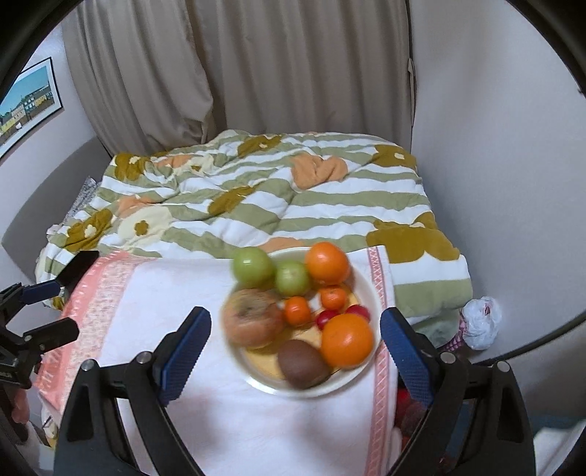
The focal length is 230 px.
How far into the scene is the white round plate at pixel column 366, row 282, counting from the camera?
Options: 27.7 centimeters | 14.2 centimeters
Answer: 27.7 centimeters
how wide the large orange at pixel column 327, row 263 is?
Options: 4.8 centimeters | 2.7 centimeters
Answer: 4.8 centimeters
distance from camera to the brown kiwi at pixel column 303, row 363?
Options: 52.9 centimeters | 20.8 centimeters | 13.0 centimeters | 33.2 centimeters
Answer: 20.8 centimeters
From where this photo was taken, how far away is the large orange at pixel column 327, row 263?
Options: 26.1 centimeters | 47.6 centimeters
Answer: 26.1 centimeters
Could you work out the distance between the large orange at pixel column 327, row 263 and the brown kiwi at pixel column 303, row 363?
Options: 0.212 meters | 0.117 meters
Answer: 0.117 meters
